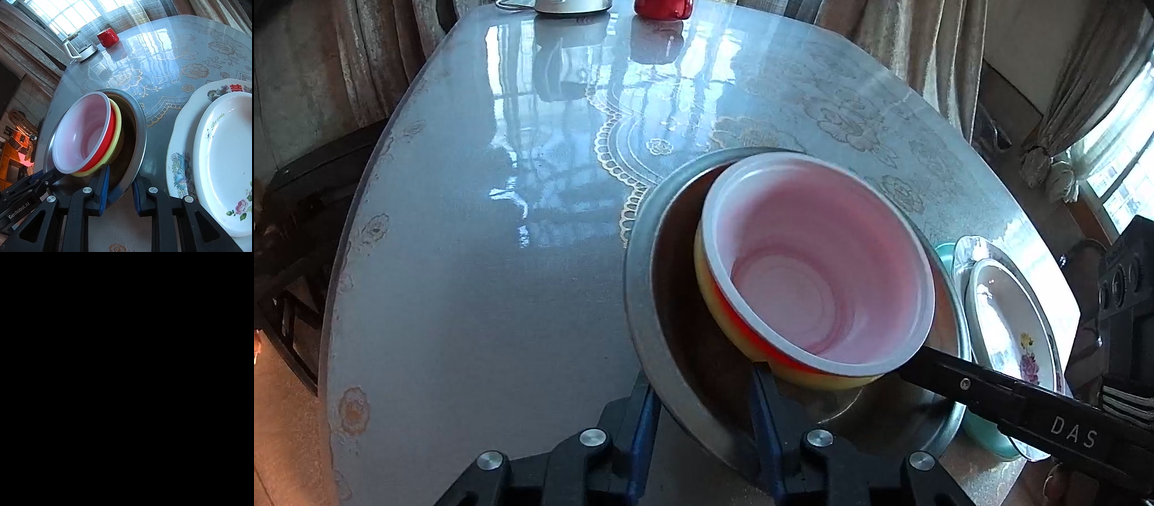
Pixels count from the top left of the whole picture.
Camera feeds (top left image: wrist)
Query: Out of the steel bowl at <139, 131> and the white kettle at <81, 48>, which one is the farther away? Answer in a sentence.
Result: Comparing the steel bowl at <139, 131> with the white kettle at <81, 48>, the object at greater depth is the white kettle.
Query: Out of the yellow bowl at <117, 133> and the red mug at <107, 37>, which one is the farther away? Answer in a sentence.
Result: Comparing the yellow bowl at <117, 133> with the red mug at <107, 37>, the object at greater depth is the red mug.
Query: Out of pixel <161, 98> and pixel <106, 146>, which one is the farther away? Answer in a sentence.
Result: Comparing pixel <161, 98> with pixel <106, 146>, the object at greater depth is pixel <161, 98>.
Query: Out of pixel <212, 150> and pixel <84, 120>, which one is the farther away? Answer in a sentence.
Result: Comparing pixel <212, 150> with pixel <84, 120>, the object at greater depth is pixel <84, 120>.
